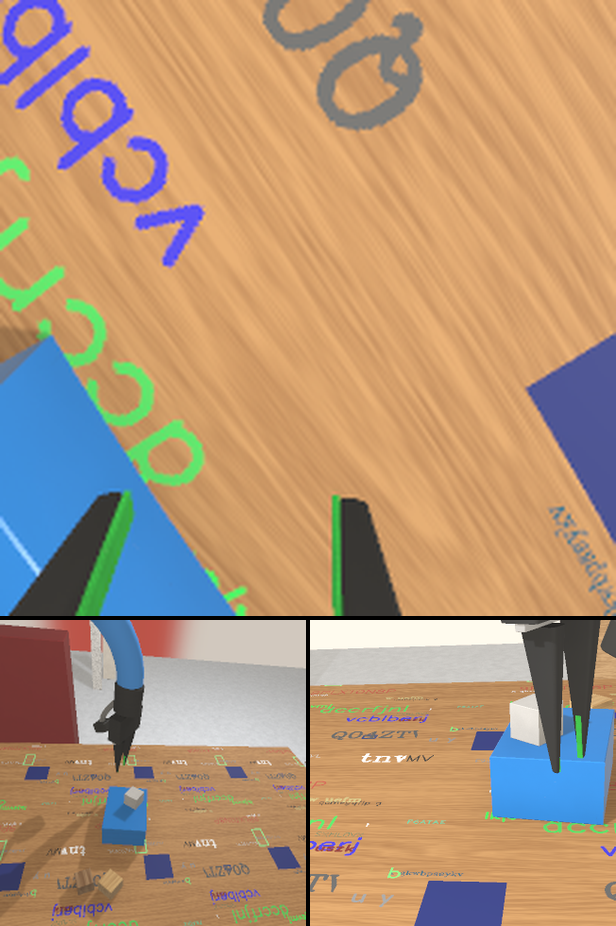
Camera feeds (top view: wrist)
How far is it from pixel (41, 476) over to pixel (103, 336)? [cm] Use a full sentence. Taking depth into account, pixel (41, 476) and pixel (103, 336) are 4.5 cm apart.
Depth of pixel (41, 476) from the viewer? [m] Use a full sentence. The depth of pixel (41, 476) is 0.155 m.
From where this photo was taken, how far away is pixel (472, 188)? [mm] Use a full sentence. The distance between the lens and pixel (472, 188) is 177 mm.
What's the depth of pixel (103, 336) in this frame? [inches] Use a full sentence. From where the picture was taken, pixel (103, 336) is about 7.5 in away.
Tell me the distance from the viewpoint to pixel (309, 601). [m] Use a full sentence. Seen from the camera, pixel (309, 601) lies at a depth of 0.212 m.
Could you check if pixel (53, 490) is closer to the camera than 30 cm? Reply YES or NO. YES
